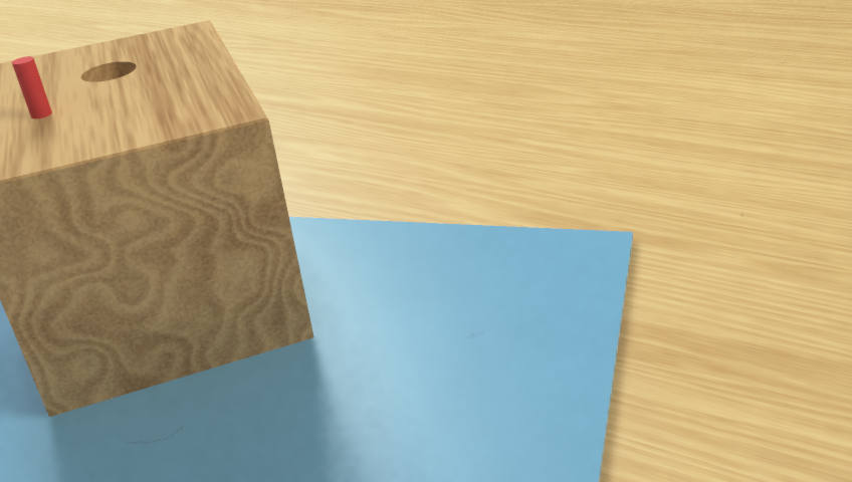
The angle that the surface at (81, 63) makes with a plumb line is 90 degrees.
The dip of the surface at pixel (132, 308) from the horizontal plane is 90 degrees.
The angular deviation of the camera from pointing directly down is 59 degrees.
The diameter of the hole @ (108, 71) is 1.4cm.
